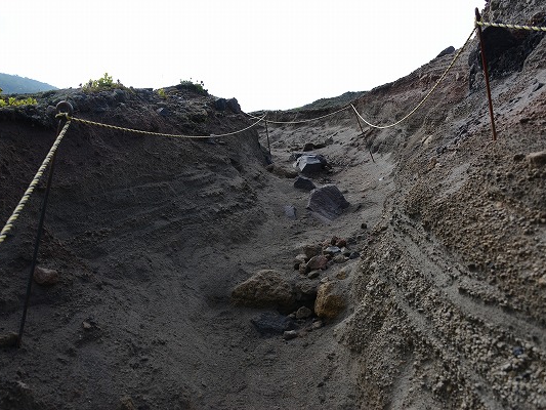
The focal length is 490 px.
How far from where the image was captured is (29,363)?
3.33 meters

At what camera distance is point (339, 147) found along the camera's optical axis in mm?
12310

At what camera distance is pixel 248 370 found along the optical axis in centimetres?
412

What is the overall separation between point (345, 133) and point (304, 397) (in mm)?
10255

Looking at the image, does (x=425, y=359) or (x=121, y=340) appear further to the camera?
(x=121, y=340)

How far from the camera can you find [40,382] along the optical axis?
3236 mm

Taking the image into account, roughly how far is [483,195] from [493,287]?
0.71 m

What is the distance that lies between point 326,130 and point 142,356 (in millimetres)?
11844

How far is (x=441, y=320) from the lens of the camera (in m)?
3.00

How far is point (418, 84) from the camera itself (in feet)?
39.8

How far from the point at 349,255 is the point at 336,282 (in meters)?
0.83

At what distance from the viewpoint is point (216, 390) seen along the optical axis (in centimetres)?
383

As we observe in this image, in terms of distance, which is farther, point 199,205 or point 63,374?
point 199,205

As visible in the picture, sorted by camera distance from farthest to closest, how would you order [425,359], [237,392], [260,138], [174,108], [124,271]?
[260,138] > [174,108] > [124,271] > [237,392] > [425,359]

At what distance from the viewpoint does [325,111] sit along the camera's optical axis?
1679 centimetres

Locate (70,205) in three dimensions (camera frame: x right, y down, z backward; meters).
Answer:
(-2.08, 0.01, -4.95)

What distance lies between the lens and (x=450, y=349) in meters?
2.83

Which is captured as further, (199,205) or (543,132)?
(199,205)

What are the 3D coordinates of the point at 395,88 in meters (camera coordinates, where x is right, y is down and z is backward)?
(3.30, -3.12, -13.25)

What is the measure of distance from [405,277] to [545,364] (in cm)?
137

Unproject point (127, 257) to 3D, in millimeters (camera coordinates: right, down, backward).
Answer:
(-1471, 533, -4913)

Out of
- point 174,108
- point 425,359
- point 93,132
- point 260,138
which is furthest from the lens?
point 260,138

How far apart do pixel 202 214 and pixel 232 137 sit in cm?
290
